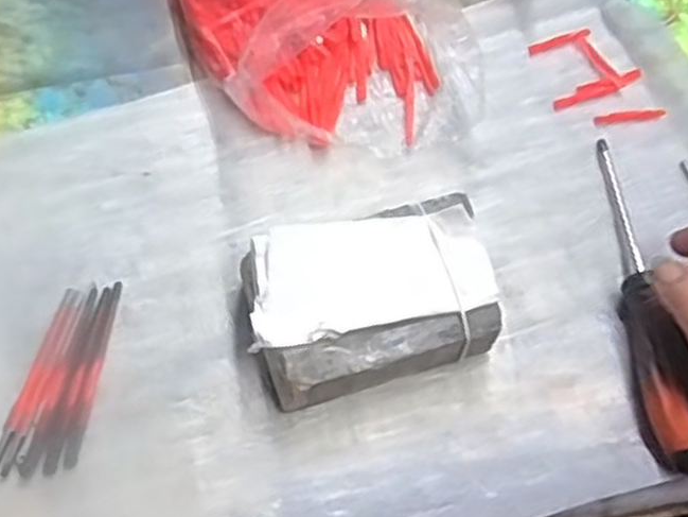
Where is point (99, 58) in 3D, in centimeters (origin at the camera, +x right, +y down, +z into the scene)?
(-16.2, -13.1, 53.3)

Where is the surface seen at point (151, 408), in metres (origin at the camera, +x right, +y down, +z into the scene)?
(-0.101, 0.078, 0.421)

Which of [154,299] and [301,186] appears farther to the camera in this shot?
[301,186]

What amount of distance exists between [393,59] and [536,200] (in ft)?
0.423

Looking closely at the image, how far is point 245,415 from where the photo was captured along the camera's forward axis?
16.58 inches

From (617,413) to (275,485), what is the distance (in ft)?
0.606

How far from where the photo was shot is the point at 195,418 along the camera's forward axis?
0.418 m

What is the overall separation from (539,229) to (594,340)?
7.2 cm

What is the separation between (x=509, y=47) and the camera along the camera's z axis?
555mm

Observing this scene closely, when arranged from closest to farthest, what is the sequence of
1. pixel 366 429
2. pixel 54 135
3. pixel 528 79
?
pixel 366 429 < pixel 54 135 < pixel 528 79

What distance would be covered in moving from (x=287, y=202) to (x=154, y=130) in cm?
9.2

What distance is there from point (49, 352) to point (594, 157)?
13.46 inches

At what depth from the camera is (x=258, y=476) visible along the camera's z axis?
402mm

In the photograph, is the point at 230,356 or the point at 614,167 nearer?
the point at 230,356

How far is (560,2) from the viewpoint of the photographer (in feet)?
1.885

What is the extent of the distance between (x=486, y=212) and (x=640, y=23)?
18.3cm

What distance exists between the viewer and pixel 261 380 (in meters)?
0.432

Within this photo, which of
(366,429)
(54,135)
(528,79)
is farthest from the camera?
(528,79)

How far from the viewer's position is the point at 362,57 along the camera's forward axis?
536mm

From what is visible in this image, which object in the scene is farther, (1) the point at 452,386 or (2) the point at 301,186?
(2) the point at 301,186

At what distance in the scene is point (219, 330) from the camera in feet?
1.457

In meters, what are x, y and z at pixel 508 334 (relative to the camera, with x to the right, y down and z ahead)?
(0.089, 0.042, 0.459)

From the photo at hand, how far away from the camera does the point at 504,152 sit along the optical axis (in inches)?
20.33
